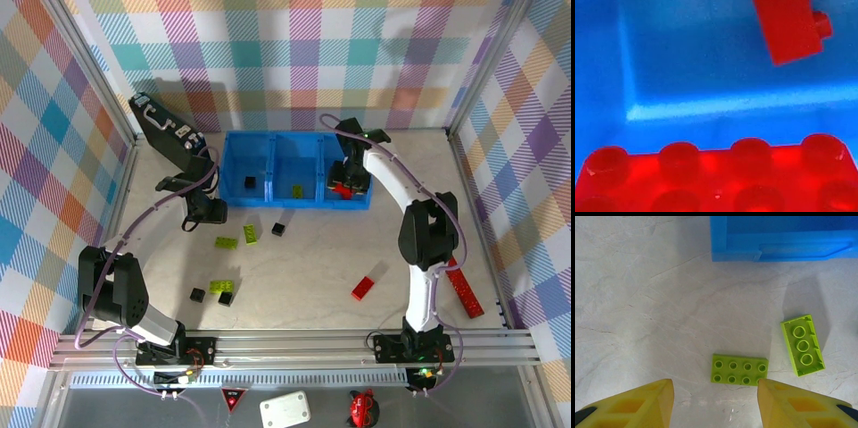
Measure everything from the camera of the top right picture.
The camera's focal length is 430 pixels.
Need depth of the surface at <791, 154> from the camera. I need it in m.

Close to 0.099 m.

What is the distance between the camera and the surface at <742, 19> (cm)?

Approximately 18.8 cm.

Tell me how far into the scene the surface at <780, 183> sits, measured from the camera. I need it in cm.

It's about 9.2 cm away.

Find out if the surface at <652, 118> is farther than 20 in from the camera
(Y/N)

N.

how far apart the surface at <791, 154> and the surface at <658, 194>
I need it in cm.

approx 3.1 cm

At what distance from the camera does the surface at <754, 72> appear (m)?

Close to 0.193 m.

